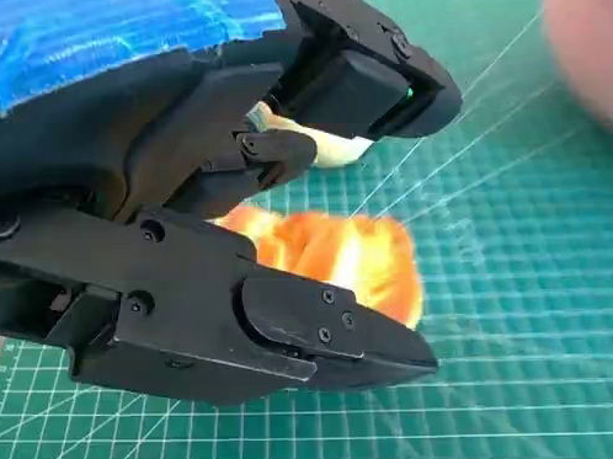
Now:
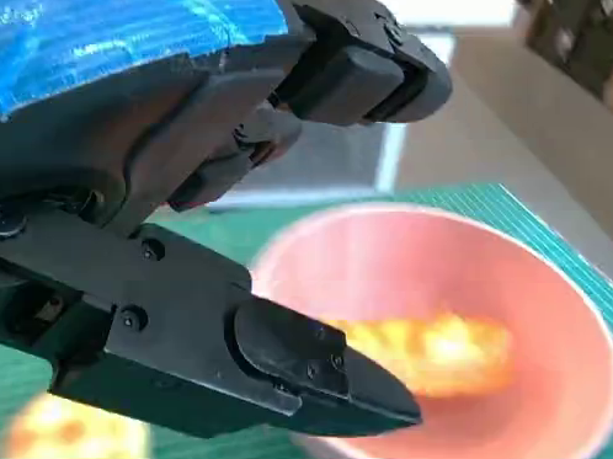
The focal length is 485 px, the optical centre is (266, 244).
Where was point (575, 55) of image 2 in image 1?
out of view
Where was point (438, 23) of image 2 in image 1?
out of view
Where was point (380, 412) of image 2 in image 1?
on the gripper
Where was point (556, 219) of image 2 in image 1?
out of view
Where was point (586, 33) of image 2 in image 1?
out of view
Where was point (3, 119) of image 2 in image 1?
on the gripper
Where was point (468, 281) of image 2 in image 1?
out of view
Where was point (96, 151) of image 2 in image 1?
on the gripper
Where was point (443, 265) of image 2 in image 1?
out of view
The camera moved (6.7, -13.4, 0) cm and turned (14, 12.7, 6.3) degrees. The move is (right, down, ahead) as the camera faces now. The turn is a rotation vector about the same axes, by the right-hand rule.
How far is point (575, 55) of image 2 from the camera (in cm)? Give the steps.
Same point in image 1: out of view, so can't triangulate
Estimated depth ≈ 251.1 cm
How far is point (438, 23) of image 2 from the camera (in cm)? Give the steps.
Same point in image 1: out of view, so can't triangulate
Estimated depth ≈ 106.9 cm
